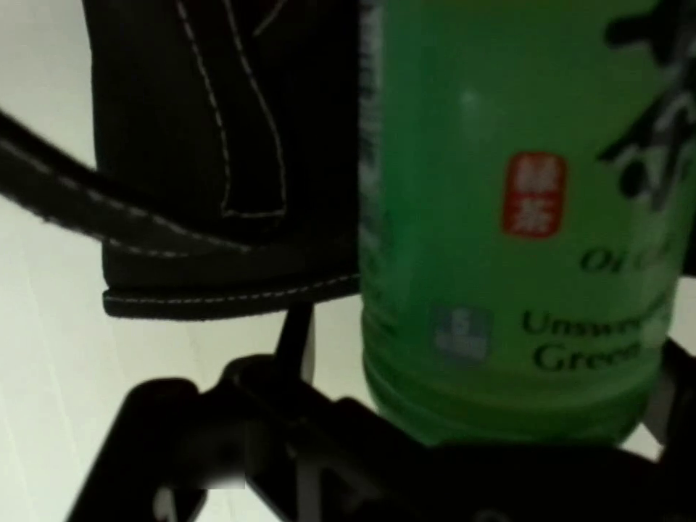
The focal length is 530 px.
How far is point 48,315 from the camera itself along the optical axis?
0.493m

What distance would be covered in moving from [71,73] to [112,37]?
0.247 meters

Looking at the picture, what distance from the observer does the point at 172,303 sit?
0.642ft

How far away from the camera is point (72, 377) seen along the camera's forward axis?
0.503 meters

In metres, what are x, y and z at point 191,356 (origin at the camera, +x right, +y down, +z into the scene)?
(-0.133, 0.081, 0.453)

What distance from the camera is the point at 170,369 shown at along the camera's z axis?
0.463m

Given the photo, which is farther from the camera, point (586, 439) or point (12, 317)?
point (12, 317)

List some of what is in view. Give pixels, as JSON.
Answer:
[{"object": "green tea bottle", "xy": [460, 182]}]

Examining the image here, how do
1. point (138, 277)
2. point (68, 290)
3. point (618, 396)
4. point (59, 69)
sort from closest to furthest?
point (618, 396) < point (138, 277) < point (59, 69) < point (68, 290)

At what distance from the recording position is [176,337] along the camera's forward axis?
453mm

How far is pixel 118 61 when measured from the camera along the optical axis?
0.220 metres

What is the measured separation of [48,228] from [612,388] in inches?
19.16

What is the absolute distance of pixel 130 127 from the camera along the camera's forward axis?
0.728 feet

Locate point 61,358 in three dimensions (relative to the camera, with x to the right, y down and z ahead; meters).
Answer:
(-0.267, 0.091, 0.501)

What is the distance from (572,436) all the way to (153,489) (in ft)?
0.237

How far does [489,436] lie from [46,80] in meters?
0.466

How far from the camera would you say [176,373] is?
462 mm

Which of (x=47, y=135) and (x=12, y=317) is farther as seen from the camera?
(x=12, y=317)
